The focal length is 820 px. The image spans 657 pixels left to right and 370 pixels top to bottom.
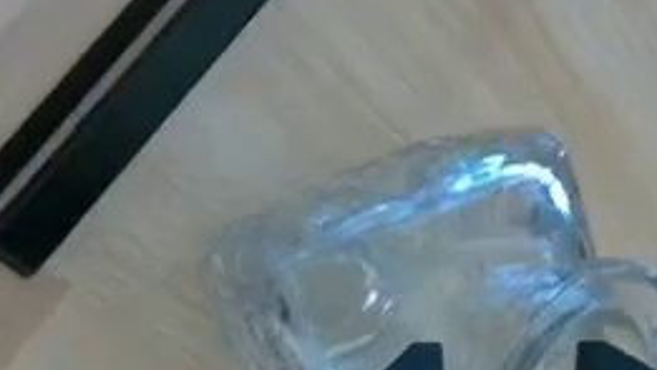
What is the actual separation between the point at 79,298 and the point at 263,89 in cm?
16.8

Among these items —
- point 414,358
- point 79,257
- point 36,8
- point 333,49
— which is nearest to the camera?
point 414,358

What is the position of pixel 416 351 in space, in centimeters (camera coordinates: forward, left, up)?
(10.2, -1.1, -2.1)

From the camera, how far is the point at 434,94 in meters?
0.238

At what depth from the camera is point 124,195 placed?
0.204 metres

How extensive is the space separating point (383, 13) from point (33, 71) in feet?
0.542

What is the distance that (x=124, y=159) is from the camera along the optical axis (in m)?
0.173

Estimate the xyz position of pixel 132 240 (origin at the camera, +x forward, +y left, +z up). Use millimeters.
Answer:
(206, 47, -14)

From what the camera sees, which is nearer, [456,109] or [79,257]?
[79,257]

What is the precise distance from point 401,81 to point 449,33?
0.83 inches

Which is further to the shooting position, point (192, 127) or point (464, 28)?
point (464, 28)

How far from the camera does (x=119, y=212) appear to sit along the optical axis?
0.204 metres

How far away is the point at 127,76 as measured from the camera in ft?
0.571

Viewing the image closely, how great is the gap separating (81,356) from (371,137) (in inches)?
7.17

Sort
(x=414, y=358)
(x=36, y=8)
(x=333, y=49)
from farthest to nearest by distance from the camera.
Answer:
(x=36, y=8)
(x=333, y=49)
(x=414, y=358)

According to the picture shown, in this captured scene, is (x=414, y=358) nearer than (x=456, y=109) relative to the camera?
Yes

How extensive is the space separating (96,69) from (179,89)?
7.02 inches

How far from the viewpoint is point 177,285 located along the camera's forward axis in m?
0.212

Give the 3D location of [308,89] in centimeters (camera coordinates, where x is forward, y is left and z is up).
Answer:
(22.3, 0.5, 2.5)

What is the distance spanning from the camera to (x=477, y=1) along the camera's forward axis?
0.790ft

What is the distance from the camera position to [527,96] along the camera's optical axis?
0.251 meters

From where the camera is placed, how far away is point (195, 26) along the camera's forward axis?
0.177m

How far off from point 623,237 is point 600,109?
0.149 feet
